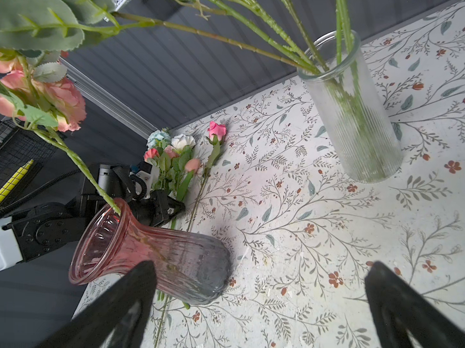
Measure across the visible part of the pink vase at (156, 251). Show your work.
True size ≈ 22.3 cm
Endpoints: (81, 238), (230, 264)
Size in the image = √((230 - 81)² + (264 - 238)²) = 151 px
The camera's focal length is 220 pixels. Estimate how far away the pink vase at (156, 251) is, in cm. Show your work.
Distance = focal length × true size / size in the image = 220 × 22.3 / 151 = 32.5 cm
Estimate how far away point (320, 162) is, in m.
0.40
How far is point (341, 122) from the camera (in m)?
0.26
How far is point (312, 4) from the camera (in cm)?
49.0
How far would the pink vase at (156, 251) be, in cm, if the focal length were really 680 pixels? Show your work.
Distance = focal length × true size / size in the image = 680 × 22.3 / 151 = 100.4 cm
